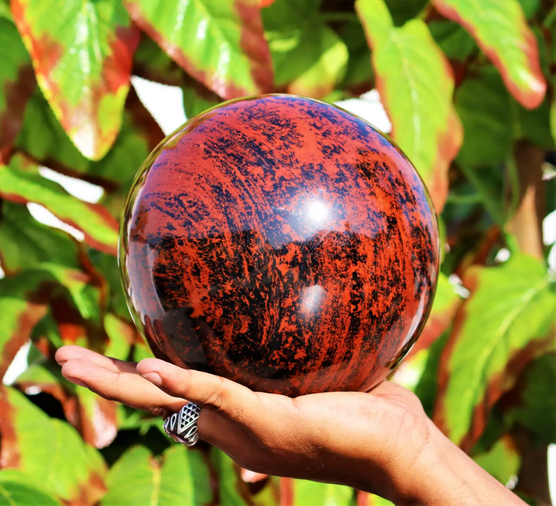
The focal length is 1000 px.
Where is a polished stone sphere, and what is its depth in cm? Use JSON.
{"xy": [280, 248], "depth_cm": 47.5}
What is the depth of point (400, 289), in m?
0.500
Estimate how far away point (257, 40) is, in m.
0.701
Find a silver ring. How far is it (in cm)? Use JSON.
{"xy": [184, 424], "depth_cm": 50.5}
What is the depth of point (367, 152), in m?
0.505
